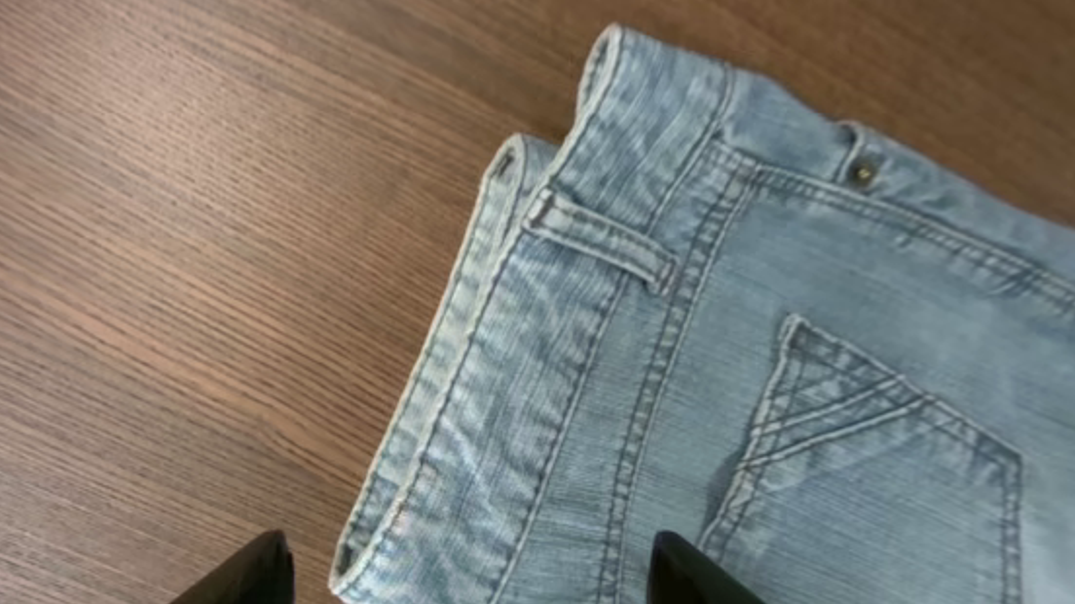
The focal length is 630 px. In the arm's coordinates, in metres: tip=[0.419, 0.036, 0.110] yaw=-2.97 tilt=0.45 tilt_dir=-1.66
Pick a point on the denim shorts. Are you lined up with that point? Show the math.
Denim shorts: at (758, 359)
Where the gripper would land: (437, 458)
Gap right in the picture ≈ 0.106 m
Gap up in the picture ≈ 0.026 m
Picture right, in the arm's axes = (cos(yaw), sin(yaw)) = (cos(-2.97), sin(-2.97)) = (-0.985, -0.171)
Picture up, in the arm's axes = (-sin(yaw), cos(yaw)) = (0.171, -0.985)
Move = gap right × picture right + gap up × picture up = 0.106 × (-0.985, -0.171) + 0.026 × (0.171, -0.985) = (-0.100, -0.044) m
Target = tip + move = (0.419, 0.036) + (-0.100, -0.044) = (0.319, -0.008) m
Distance to move = √((-0.100)² + (-0.044)²) = 0.109 m
Lined up (within 0.02 m)? 0.109 ≥ 0.02, so no
